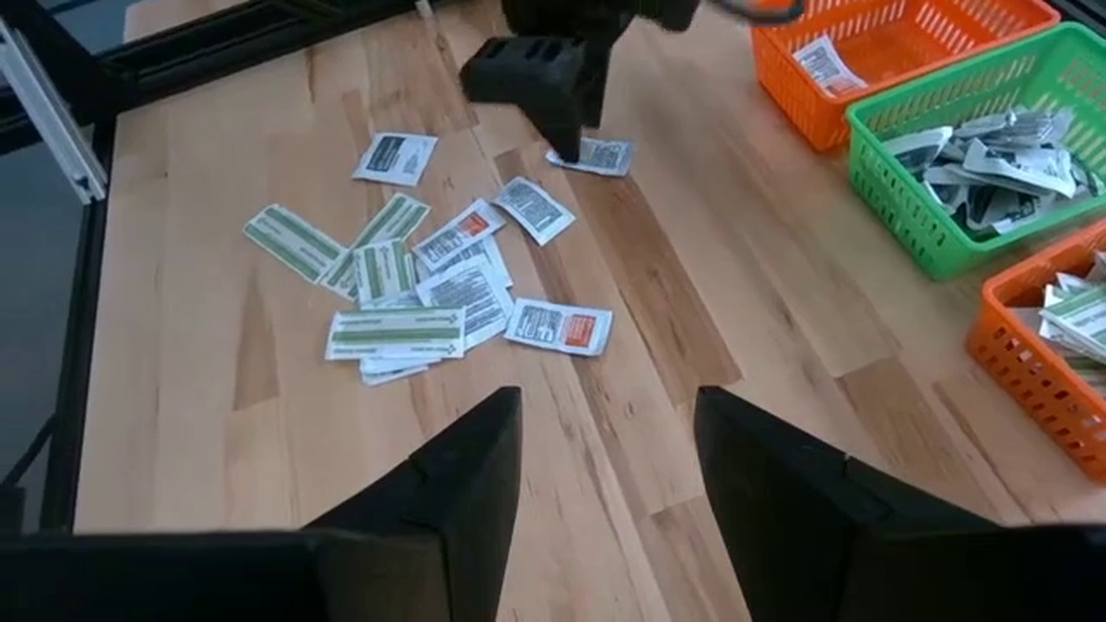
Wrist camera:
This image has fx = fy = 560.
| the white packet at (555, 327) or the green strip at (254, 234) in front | the white packet |
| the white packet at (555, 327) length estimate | 6.2 cm |
